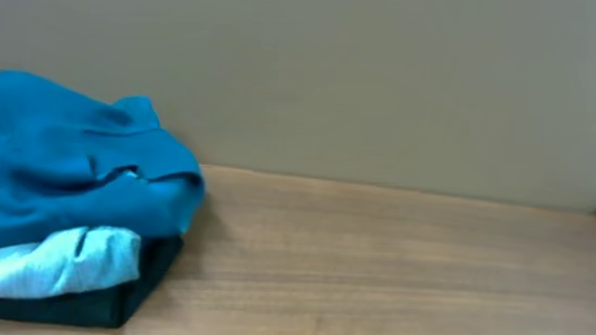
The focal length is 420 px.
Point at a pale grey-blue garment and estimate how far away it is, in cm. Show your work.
Position in the image: (83, 260)
Opposite edges: (26, 244), (34, 297)
Span in pixels = √((34 − 26)² + (297 − 244)²) = 54 px
Real span ≈ 4.0 cm
Depth = focal length × real span ÷ span in pixels = 420 × 4.0 ÷ 54 = 31.1 cm
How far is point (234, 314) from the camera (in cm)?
38.4
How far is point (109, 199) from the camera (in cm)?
34.6
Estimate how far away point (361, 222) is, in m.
0.564
